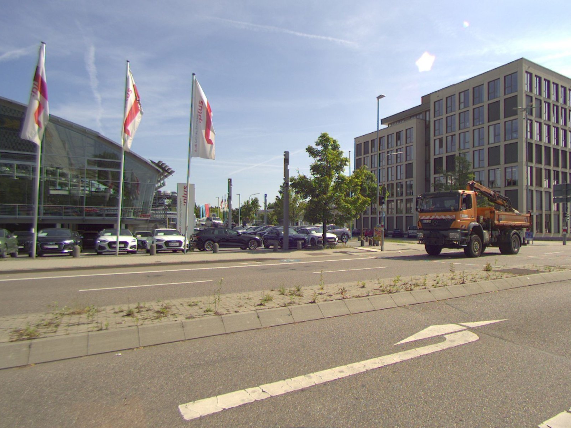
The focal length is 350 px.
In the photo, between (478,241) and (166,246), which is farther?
(166,246)

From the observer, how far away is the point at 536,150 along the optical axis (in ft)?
179

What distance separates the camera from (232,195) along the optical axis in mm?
31731

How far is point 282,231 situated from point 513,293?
1599 cm

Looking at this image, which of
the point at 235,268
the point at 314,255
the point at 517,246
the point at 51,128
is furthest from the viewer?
the point at 51,128

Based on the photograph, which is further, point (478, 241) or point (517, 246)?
point (517, 246)

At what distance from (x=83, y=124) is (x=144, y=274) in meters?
26.5

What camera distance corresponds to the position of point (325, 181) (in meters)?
21.5

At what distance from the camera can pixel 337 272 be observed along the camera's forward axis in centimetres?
995

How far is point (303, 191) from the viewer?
2255cm

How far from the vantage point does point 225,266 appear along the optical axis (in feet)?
40.1

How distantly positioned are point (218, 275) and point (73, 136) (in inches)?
1254

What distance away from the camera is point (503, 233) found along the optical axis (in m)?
18.3

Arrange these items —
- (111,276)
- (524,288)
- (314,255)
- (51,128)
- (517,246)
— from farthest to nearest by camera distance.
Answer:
(51,128)
(517,246)
(314,255)
(111,276)
(524,288)

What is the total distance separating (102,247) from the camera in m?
17.7

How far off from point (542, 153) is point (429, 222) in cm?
5230

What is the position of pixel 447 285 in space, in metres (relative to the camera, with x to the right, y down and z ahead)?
(3.18, 1.35, 6.73)

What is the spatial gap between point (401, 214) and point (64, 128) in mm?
60297

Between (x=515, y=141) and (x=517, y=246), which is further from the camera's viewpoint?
(x=515, y=141)

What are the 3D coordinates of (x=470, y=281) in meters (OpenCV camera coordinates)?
(3.84, 1.35, 7.12)

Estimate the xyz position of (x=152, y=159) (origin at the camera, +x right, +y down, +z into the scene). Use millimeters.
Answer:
(-12889, -5098, 34779)

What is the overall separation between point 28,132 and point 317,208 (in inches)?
559

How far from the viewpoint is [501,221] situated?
57.8 ft
